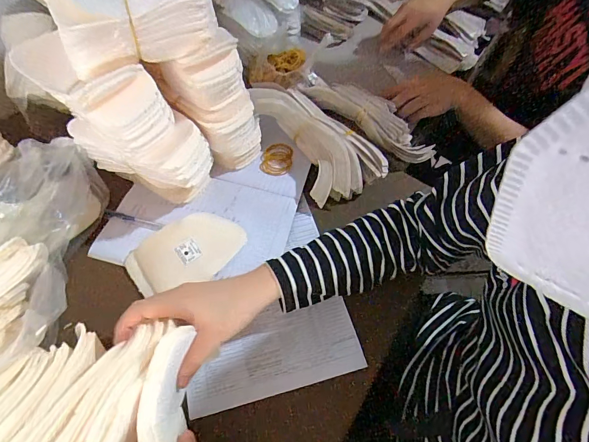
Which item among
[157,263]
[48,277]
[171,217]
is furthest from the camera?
[171,217]

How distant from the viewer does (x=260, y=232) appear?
0.516 metres

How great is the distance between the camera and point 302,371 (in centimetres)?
41.7

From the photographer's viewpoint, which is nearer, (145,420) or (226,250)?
(145,420)

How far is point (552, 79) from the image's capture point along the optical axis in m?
0.684

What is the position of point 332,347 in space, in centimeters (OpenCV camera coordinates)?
(4.6, 15.4, 43.2)

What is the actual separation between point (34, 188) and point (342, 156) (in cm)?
39.7

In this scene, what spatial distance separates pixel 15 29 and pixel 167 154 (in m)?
0.312

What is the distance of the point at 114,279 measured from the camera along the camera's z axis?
462 millimetres

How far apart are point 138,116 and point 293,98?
265 mm

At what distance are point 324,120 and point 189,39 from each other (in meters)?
0.243

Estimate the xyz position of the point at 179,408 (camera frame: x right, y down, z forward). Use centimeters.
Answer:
(-12.0, 19.5, 36.9)

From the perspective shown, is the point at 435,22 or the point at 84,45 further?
the point at 435,22

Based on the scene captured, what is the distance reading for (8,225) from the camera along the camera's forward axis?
0.399 metres

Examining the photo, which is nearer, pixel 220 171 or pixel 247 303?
pixel 247 303

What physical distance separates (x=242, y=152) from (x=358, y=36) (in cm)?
44.9

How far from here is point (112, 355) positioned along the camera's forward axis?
0.334 meters

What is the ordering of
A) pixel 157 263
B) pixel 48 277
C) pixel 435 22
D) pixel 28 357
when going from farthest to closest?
pixel 435 22 > pixel 157 263 > pixel 48 277 > pixel 28 357

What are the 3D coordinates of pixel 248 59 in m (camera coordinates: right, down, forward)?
(-0.085, -0.296, 0.648)

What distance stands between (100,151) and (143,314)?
218 millimetres

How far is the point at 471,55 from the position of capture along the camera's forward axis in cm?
74.8

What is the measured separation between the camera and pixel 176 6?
1.137ft

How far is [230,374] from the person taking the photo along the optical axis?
408 millimetres
